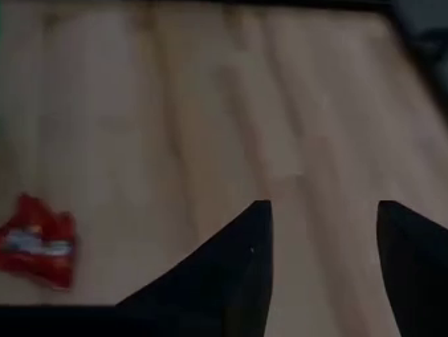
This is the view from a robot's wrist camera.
> how far to strafe and how far to raise or lower to aim at the red candy packet at x=29, y=248
Report lengths in m. Round it.
0.22 to the left, then 0.15 down
> Give the depth of the red candy packet at x=29, y=248 relative to the camera. Report lengths in m. Round it.
0.35
